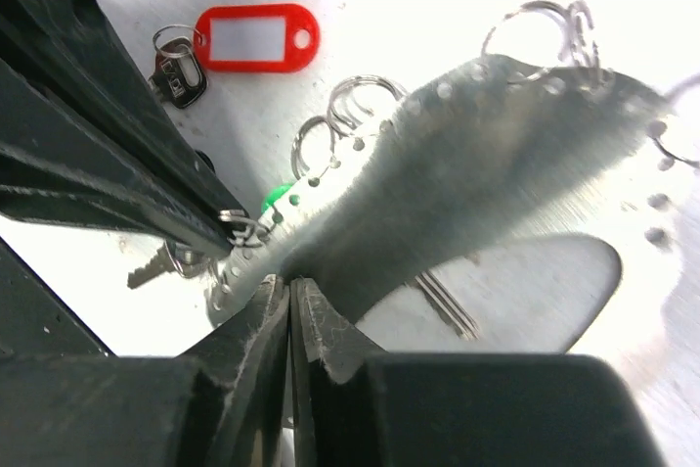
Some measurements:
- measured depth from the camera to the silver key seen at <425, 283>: 14.5 cm
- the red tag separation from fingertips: 8.7 cm
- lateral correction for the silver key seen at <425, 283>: 4.7 cm right
